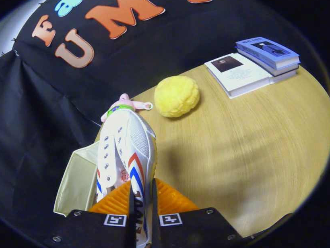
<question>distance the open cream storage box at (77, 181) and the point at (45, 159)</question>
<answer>About 656 millimeters.</answer>
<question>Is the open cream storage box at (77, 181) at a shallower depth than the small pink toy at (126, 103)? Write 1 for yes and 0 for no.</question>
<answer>1</answer>
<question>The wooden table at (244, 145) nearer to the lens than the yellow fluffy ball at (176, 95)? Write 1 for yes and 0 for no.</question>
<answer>1</answer>
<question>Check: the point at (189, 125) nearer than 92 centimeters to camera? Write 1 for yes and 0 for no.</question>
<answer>1</answer>
